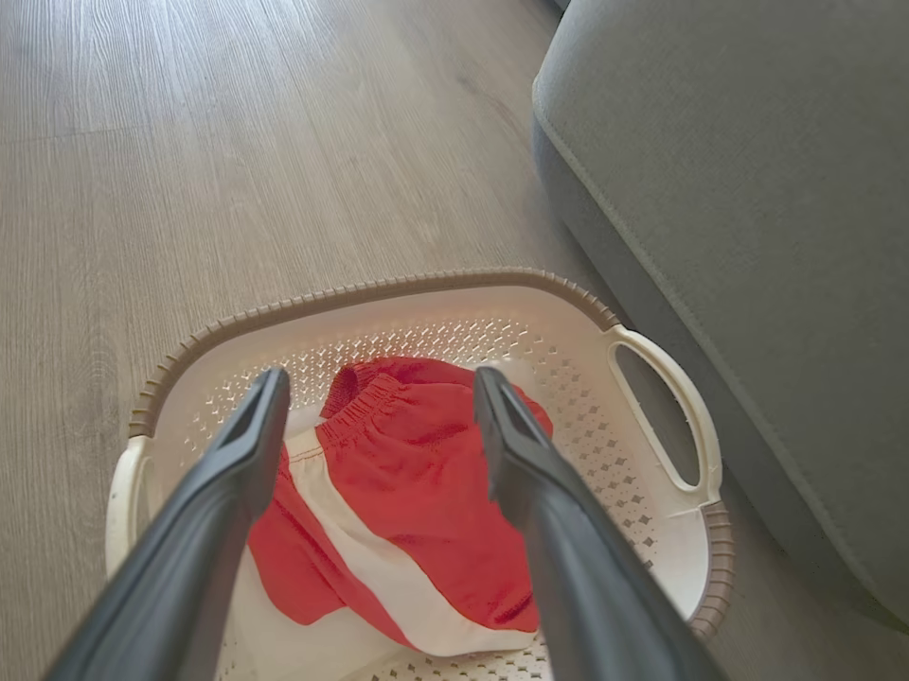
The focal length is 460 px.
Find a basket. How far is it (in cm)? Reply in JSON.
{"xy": [512, 320], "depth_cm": 34.7}
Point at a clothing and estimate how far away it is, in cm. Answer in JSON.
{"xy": [385, 540], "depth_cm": 29.3}
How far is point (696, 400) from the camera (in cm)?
26.0
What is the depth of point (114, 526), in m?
0.192
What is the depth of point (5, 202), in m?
0.461
